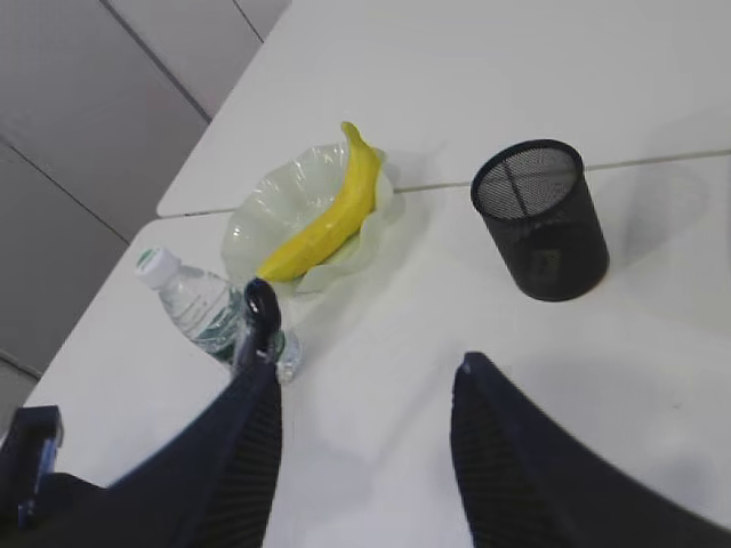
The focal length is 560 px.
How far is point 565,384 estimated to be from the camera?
413mm

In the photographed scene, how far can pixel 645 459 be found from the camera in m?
0.36

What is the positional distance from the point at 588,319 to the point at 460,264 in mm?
134

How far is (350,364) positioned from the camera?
20.60 inches

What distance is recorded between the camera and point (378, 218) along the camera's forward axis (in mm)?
580

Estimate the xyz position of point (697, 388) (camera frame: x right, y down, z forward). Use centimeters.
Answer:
(21.5, 8.9, 36.9)

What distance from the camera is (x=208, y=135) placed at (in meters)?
1.00

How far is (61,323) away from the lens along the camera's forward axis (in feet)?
4.44

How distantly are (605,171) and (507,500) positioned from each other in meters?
0.49

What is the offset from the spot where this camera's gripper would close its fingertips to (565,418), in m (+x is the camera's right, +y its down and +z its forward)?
(0.141, 0.091, 0.276)

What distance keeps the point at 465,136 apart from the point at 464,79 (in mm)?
115

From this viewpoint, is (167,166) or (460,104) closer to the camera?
(460,104)

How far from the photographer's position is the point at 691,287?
413 millimetres

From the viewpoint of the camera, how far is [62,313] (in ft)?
4.44

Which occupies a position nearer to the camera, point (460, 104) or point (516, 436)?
point (516, 436)

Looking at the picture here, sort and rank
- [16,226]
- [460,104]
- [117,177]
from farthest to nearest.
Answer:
[117,177]
[16,226]
[460,104]

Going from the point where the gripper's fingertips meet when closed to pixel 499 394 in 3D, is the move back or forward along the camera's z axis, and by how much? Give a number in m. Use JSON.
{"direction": "back", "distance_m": 0.024}

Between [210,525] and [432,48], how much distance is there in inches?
32.12

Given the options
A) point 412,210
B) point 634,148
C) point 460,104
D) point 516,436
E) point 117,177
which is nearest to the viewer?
point 516,436

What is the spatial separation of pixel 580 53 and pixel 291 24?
2.210 feet

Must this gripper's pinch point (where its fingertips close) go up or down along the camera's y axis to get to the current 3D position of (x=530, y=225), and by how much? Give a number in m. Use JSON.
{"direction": "up", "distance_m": 0.045}

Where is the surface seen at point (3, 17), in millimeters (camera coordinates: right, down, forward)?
(-797, -515, 1231)

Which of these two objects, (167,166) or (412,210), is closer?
(412,210)

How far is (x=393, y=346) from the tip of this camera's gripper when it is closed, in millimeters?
396

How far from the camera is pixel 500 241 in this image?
430mm

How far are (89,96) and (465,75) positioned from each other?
106.3 centimetres

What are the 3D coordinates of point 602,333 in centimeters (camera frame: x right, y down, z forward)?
(17.6, 6.1, 42.4)
